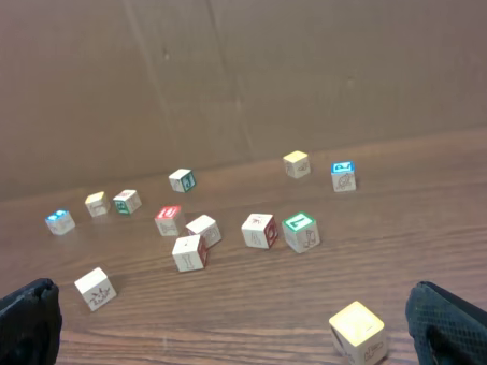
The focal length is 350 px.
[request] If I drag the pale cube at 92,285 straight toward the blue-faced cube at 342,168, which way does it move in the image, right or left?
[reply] right
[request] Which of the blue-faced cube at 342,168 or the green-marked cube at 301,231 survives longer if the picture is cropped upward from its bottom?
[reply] the blue-faced cube
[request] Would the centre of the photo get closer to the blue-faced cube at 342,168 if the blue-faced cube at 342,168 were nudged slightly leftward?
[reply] yes
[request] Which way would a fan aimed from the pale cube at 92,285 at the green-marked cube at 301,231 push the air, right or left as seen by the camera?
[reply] right
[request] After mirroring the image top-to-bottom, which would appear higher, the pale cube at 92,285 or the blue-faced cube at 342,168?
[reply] the pale cube
